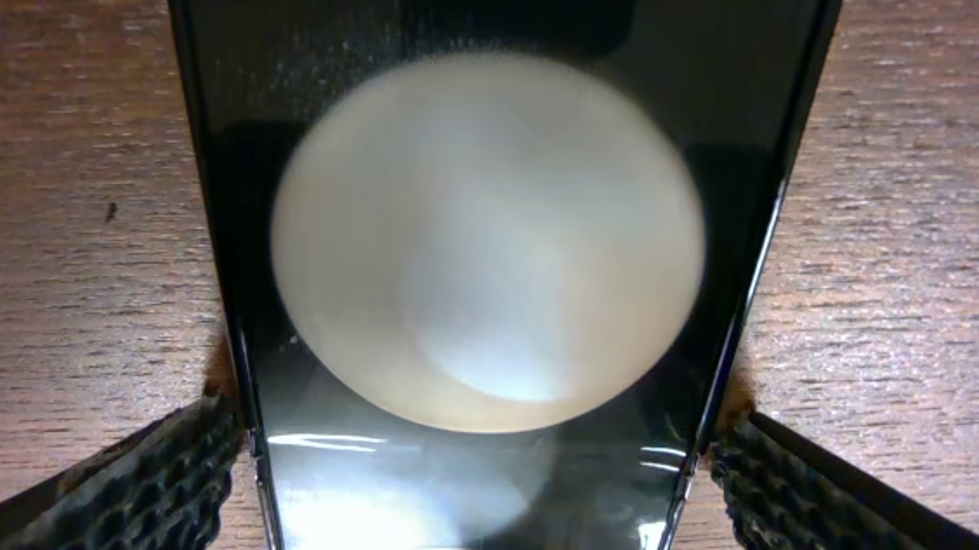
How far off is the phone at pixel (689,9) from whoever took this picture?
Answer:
2.6 in
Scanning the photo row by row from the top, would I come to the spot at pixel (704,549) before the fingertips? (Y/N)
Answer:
N
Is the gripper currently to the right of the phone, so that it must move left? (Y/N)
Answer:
N
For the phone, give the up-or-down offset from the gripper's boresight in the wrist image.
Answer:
2.7 in up
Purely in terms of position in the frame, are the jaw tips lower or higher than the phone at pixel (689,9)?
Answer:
lower
